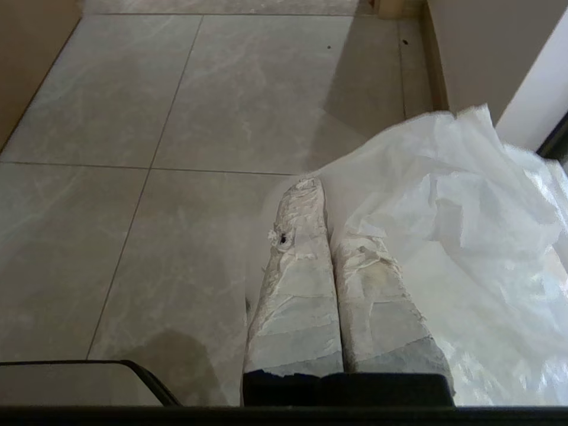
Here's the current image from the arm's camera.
estimated depth of pixel (26, 96): 40.9 inches.
pixel (118, 160) depth from viewpoint: 37.1 inches.
pixel (3, 140) distance to camera: 38.3 inches.
lens-to-pixel (508, 48) distance: 23.6 inches.
pixel (210, 125) z distance from camera: 38.6 inches.
camera-to-pixel (24, 145) distance: 38.8 inches.
